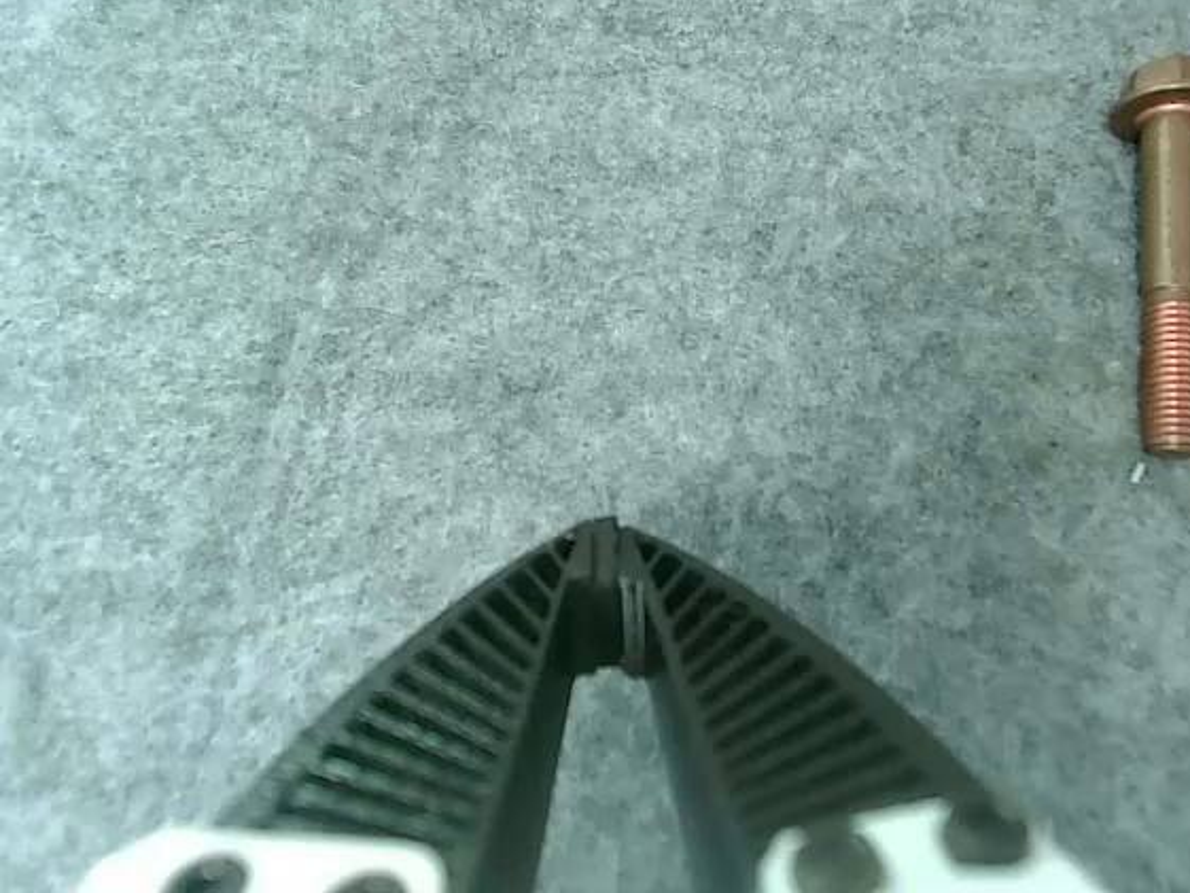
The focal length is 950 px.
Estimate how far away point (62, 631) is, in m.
0.153
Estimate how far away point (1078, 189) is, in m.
0.187
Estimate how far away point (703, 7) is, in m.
0.198
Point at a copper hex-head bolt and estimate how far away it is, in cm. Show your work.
Position in the image: (1176, 102)
Edge pixels: (1141, 436), (1175, 56)
Size in the image = √((1175 - 1141)² + (436 - 56)²) = 382 px
Actual size ≈ 7.2 cm
Distance = focal length · actual size / size in the image = 950 · 7.2 / 382 = 17.9 cm
